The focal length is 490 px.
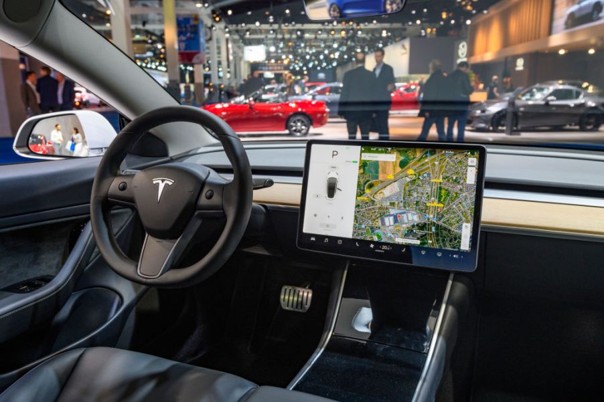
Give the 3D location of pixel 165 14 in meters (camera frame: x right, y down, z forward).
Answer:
(-1.53, -2.09, 5.48)

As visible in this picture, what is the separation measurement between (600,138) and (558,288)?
62.4 inches

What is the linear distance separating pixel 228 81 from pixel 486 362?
24.1 ft

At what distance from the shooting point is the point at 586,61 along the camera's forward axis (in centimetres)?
1375

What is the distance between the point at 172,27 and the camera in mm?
5695

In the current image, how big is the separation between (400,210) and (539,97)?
952cm

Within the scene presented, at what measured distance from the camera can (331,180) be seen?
1747 millimetres

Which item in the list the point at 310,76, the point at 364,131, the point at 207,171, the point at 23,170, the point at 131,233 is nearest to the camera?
the point at 207,171

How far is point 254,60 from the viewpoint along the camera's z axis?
7.36 metres

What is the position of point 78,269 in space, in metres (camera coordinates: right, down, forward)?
(-0.86, 0.26, 1.89)

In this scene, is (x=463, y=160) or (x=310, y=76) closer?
(x=463, y=160)

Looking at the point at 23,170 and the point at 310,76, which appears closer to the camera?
the point at 23,170

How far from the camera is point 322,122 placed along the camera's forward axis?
162 inches

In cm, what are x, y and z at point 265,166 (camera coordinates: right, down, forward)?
(-18, -17, 242)

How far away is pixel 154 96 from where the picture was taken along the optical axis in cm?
212

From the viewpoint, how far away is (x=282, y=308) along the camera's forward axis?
2359 mm

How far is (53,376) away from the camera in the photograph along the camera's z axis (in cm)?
114

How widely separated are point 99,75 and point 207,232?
2.42 feet

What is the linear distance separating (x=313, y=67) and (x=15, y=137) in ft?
27.5

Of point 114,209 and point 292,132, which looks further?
point 292,132

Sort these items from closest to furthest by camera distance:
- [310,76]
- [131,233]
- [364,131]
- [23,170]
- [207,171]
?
[207,171], [23,170], [131,233], [364,131], [310,76]

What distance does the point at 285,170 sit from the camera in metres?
2.37

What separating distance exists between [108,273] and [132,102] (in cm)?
72
